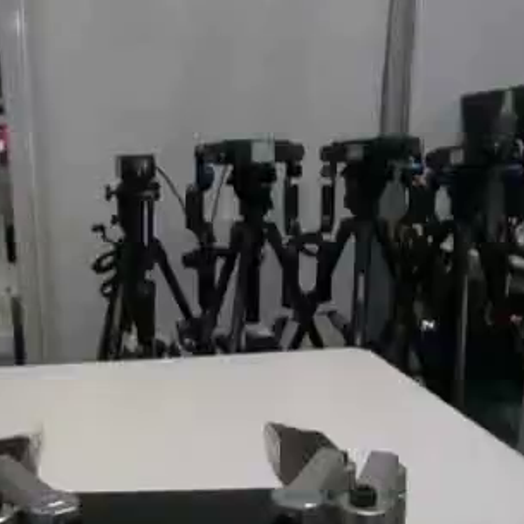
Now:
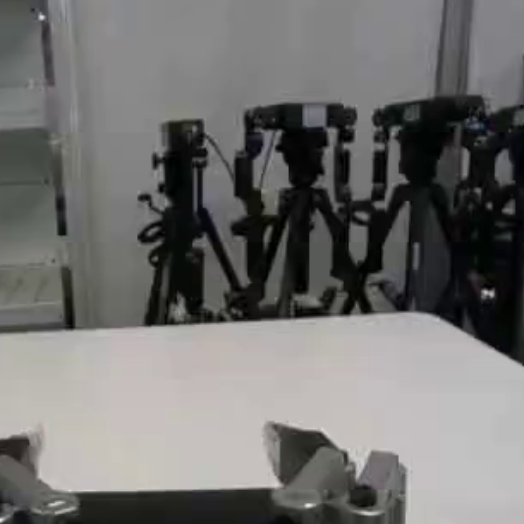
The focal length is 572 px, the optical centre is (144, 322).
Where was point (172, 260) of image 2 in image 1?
[124, 290]
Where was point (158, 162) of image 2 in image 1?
[111, 194]
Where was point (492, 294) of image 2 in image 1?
[432, 325]
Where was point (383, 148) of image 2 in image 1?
[330, 183]
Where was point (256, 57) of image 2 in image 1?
[209, 93]
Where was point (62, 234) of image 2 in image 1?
[12, 264]
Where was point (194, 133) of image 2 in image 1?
[146, 167]
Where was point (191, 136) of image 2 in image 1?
[142, 170]
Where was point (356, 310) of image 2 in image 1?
[306, 340]
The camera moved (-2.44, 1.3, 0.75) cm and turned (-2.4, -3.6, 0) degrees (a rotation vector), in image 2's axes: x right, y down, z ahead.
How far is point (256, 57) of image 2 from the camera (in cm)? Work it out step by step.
Same point in image 1: (209, 93)
Lens distortion: small
With the camera's turn undone = (209, 93) rotated by (2.4, 3.6, 0) degrees = (247, 62)
Disparity in x = 247 - 256 = -9 px, too small to triangulate
Depth by eye ≈ 153.9 cm
